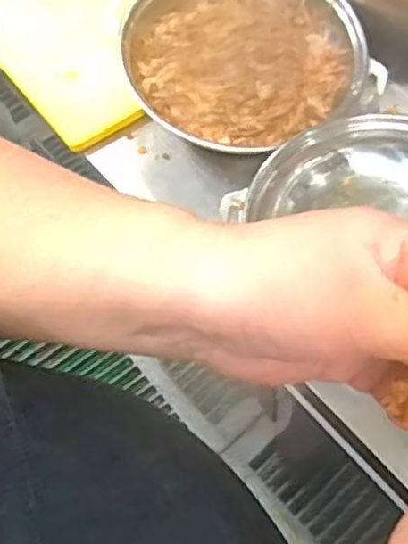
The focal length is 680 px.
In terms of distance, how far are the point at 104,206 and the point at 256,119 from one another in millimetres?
516

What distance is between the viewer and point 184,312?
0.286 meters

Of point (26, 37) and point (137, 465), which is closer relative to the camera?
point (137, 465)

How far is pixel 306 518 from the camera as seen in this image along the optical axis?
1403mm

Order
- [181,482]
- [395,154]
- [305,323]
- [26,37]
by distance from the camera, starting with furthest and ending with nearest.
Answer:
[26,37] → [395,154] → [181,482] → [305,323]

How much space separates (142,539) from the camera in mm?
285

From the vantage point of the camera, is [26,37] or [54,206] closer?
[54,206]

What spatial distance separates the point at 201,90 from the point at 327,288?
57.8 cm

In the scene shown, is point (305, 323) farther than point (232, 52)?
No

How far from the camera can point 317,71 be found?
32.87 inches

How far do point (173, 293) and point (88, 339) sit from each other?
0.059 meters

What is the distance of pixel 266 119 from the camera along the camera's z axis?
2.586ft

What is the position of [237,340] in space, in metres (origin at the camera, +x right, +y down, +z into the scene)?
(0.014, 0.028, 0.287)

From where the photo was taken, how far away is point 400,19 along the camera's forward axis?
86.7cm

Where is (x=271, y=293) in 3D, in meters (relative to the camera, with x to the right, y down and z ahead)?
(0.027, 0.008, 0.270)

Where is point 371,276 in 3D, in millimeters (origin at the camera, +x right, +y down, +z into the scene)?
(67, 2, 272)

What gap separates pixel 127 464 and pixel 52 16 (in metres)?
0.886

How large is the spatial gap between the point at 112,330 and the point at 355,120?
0.534 meters

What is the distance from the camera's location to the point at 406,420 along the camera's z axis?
29.8cm

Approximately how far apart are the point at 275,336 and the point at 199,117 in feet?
1.846

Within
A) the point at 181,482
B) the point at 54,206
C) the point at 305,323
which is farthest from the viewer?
the point at 181,482

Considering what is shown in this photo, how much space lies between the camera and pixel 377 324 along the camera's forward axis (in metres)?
0.265

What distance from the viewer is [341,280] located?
0.267 meters
